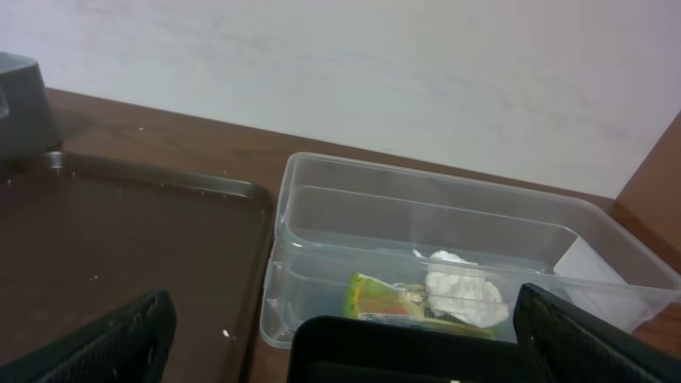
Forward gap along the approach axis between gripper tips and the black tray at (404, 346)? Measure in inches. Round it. about 4 in
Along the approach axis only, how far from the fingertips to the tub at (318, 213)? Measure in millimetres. about 233 mm
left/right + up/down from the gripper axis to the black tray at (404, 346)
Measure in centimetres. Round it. 5 cm right and 13 cm down
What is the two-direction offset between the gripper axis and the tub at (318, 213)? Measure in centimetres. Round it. 2 cm left and 9 cm down
